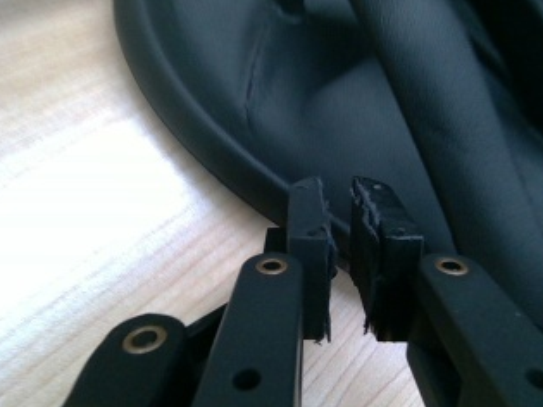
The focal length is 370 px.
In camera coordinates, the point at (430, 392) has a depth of 7 centimeters.
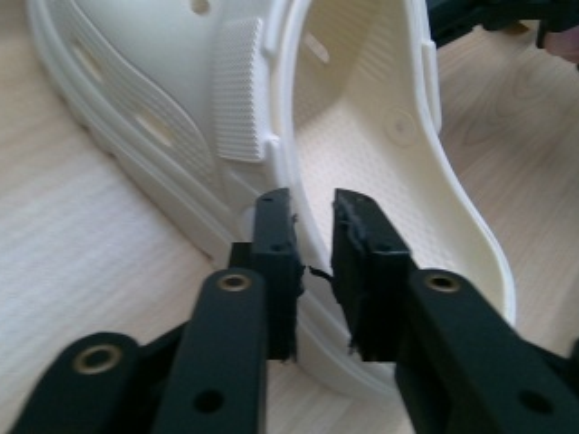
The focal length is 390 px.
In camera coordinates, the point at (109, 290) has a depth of 15 centimeters.
